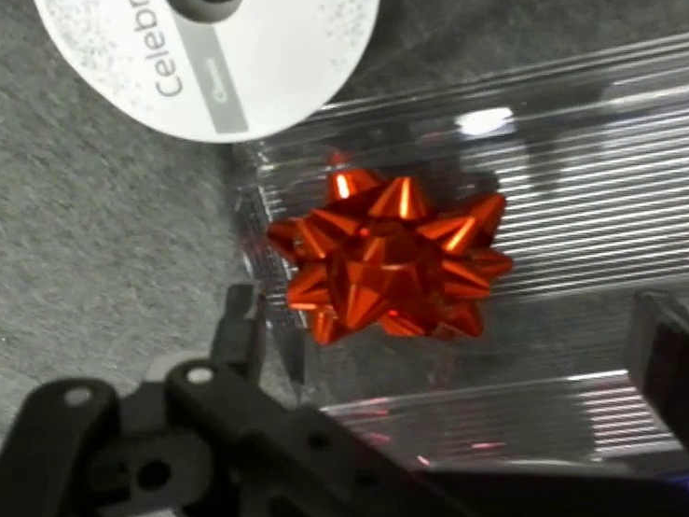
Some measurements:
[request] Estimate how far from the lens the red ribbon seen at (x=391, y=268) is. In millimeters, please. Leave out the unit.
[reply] 188
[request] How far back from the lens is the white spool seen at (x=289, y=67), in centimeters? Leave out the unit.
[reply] 16.7
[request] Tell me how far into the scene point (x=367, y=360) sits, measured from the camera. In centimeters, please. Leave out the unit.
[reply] 23.8
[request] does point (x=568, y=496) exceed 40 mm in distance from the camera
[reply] yes
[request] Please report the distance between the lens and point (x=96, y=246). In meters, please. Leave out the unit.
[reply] 0.226
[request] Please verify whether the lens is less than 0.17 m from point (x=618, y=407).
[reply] no
